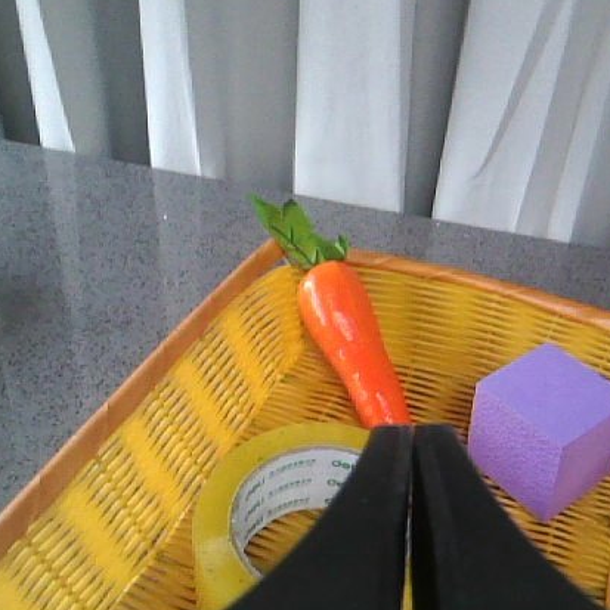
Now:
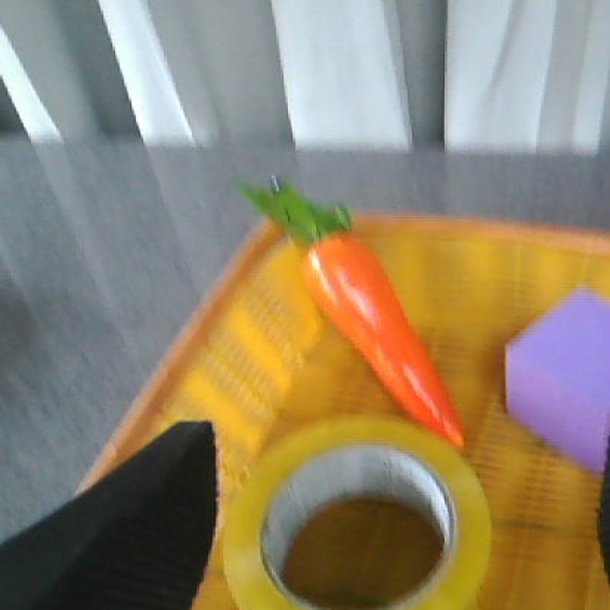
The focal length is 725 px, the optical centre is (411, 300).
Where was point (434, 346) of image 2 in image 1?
[406, 382]
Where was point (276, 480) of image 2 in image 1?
[250, 468]
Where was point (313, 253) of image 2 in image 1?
[309, 275]
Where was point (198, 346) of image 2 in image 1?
[193, 338]
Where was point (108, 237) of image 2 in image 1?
[106, 244]
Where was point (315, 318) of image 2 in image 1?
[298, 339]
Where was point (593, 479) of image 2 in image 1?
[539, 519]
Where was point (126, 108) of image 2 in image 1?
[142, 132]
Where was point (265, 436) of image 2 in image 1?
[235, 438]
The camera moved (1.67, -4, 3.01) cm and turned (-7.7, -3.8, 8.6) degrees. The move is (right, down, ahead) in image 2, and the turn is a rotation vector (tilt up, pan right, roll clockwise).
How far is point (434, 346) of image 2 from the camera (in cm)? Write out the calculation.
Same point in image 1: (406, 382)
Lens distortion: small
With the camera's turn undone = (406, 382) rotated by (7.7, 3.8, -8.6) degrees = (459, 281)
Parallax in y = 281 - 346 = -65 px
Pixels from centre = 281 - 300 = -19 px
Depth = (focal length · move down - pixels from centre · move ahead) / parallax = (725 · (-4) - (-19) · 3.01) / (-65) = (-2900 - (-57.19)) / (-65) = -2842.81 / (-65) = 43.7 cm
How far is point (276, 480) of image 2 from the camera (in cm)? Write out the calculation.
Same point in image 1: (250, 468)
Lens distortion: small
With the camera's turn undone = (250, 468) rotated by (7.7, 3.8, -8.6) degrees = (322, 385)
Parallax in y = 385 - 480 = -95 px
Pixels from centre = 385 - 300 = 85 px
Depth = (focal length · move down - pixels from centre · move ahead) / parallax = (725 · (-4) - 85 · 3.01) / (-95) = (-2900 - 255.85) / (-95) = -3155.85 / (-95) = 33.2 cm
